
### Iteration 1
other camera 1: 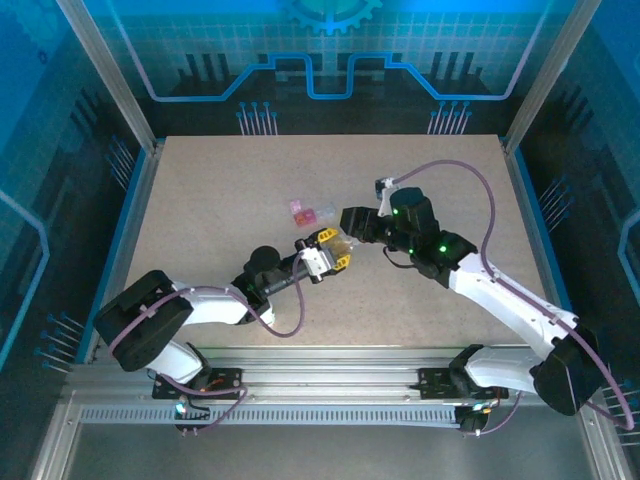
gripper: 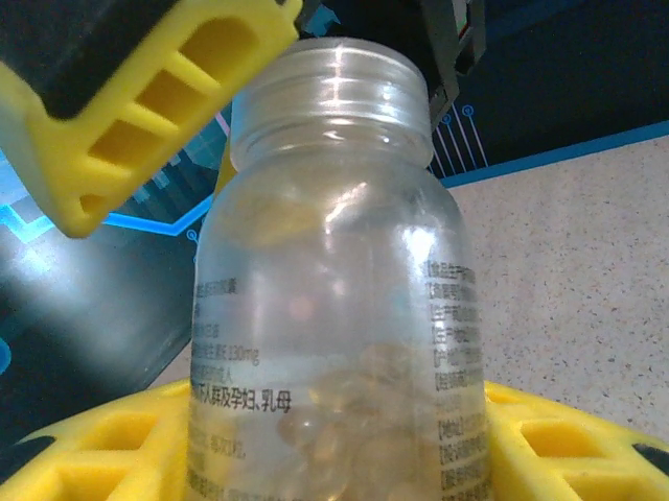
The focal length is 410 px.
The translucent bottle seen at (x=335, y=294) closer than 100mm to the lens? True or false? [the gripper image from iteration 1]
True

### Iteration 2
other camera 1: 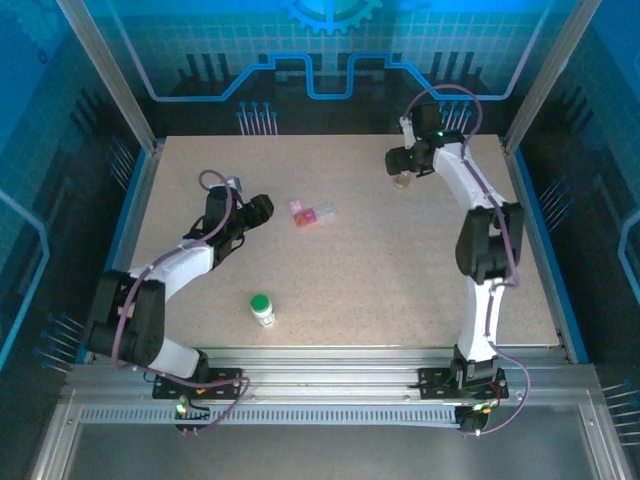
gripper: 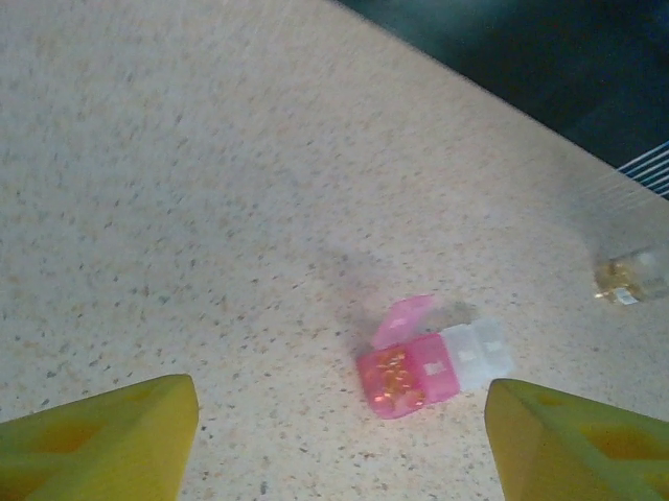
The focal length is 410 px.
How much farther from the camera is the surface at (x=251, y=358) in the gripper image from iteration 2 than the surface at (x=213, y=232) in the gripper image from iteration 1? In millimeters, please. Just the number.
157
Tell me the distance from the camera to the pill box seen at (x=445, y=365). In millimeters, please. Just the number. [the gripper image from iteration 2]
251
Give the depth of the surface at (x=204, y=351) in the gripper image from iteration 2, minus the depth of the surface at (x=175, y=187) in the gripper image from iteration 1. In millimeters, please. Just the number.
-444
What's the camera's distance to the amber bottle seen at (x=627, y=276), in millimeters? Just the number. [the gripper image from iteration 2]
403
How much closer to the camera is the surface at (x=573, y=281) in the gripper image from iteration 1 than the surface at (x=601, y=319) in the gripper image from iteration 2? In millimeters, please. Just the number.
54
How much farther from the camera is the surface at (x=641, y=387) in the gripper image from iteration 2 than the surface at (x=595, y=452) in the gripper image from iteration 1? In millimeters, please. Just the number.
333
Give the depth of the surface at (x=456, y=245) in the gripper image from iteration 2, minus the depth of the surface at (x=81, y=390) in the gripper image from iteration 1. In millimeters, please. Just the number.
-172
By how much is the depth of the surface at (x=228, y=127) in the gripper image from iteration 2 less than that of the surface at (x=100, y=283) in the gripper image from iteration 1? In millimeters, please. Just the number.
277
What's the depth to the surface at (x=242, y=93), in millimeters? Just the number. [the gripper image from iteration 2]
287
